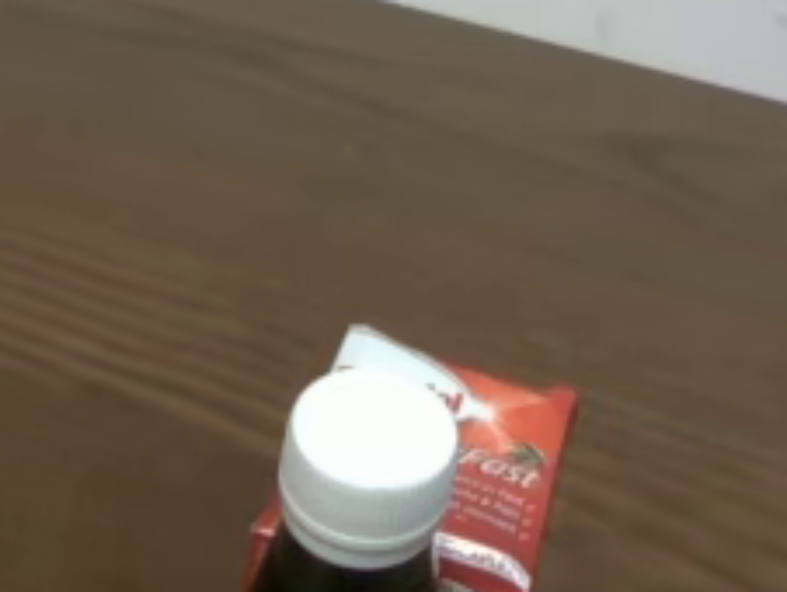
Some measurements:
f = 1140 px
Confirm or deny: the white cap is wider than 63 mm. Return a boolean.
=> false
